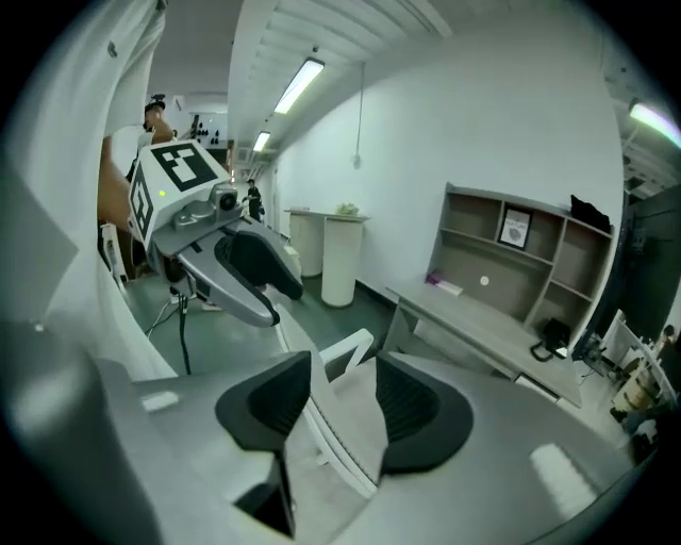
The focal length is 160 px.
Query: What's the depth to the desk near x=480, y=326? (in millimetres) Roughly is fine.
Result: 538
Query: Ranking point x=252, y=135 and point x=267, y=185 by distance from the camera, which comes out farther?
Result: point x=267, y=185
Query: What's the camera depth reading for point x=345, y=337? (in millimetres) Roughly is fine.
Result: 1051
Query: What depth would a depth sensor at the camera report for point x=302, y=313? (in millimetres) Roughly is fine.
Result: 1245
